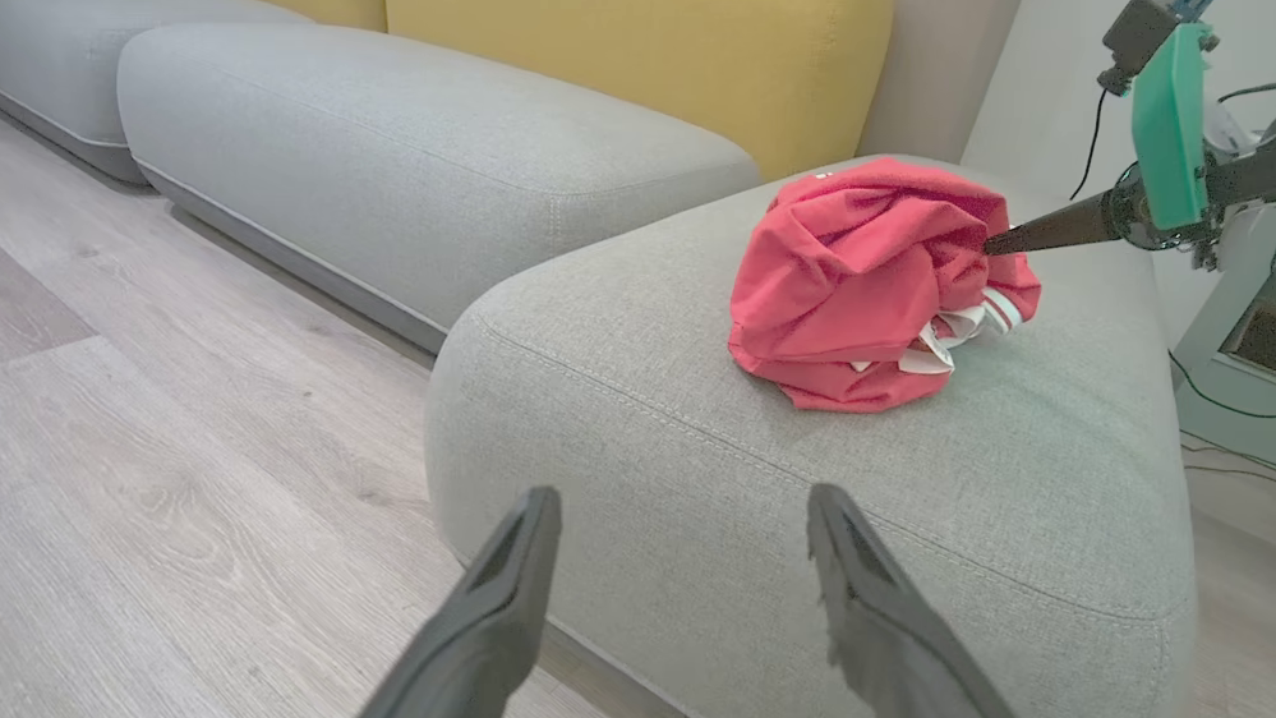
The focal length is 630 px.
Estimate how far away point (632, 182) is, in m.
0.80
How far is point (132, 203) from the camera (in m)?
1.26
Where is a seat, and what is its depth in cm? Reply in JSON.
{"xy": [678, 371], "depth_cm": 41.4}
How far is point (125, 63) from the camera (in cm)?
110.3
